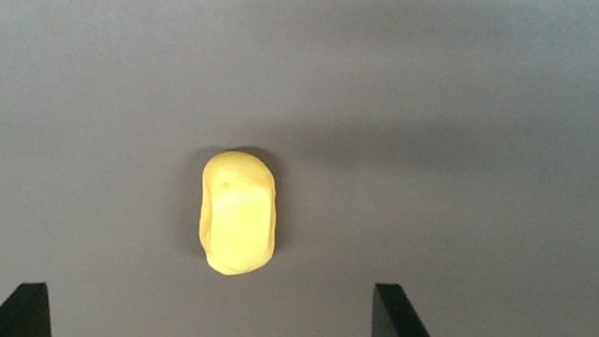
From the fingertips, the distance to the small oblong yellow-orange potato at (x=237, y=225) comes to 21 centimeters.
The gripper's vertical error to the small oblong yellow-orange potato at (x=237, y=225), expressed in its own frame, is 3 centimeters down.
